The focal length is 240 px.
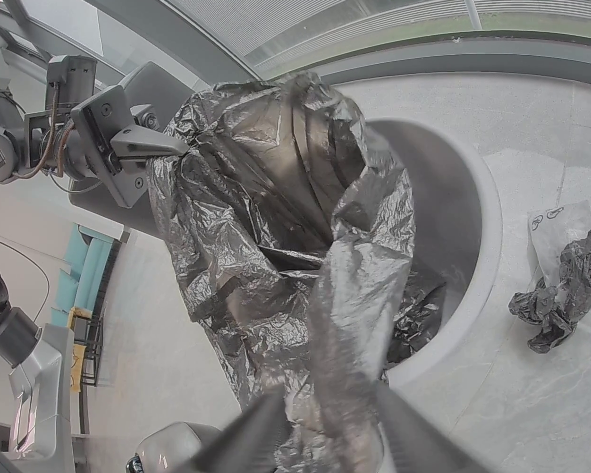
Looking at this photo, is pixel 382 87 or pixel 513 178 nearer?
pixel 513 178

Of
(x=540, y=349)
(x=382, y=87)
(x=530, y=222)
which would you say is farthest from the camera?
(x=382, y=87)

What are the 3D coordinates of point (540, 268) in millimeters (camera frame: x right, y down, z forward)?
(316, 34, 225)

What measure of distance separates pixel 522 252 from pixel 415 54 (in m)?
0.519

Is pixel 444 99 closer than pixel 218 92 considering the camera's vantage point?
No

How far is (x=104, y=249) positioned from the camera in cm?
313.2

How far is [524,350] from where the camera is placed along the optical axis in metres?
0.204

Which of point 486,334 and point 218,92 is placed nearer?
point 218,92

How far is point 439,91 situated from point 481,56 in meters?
0.121

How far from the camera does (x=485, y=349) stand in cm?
24.0

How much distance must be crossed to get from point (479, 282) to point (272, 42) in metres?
1.020

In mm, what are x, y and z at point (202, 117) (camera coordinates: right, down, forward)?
(-76, -95, 185)

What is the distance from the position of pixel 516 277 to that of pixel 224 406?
737 mm

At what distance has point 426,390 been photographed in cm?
27.0

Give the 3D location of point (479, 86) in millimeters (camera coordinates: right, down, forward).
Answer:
(363, -321, 380)

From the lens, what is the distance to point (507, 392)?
19.7cm

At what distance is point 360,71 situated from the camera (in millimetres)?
625

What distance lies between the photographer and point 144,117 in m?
0.224

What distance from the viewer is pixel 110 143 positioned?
186mm

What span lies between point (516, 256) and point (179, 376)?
107.2 cm

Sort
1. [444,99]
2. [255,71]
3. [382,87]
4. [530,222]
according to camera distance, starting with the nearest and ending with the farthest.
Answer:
[530,222] < [444,99] < [382,87] < [255,71]

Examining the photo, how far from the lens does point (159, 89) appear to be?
35.4 cm

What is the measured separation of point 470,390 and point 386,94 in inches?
25.46
